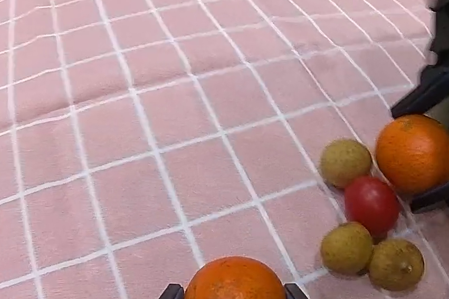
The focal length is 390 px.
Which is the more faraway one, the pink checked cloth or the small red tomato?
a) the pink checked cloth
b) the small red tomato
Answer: a) the pink checked cloth
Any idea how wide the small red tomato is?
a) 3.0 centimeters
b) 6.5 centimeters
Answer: a) 3.0 centimeters
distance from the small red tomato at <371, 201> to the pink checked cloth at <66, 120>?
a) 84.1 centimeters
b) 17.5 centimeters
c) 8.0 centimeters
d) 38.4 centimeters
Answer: b) 17.5 centimeters
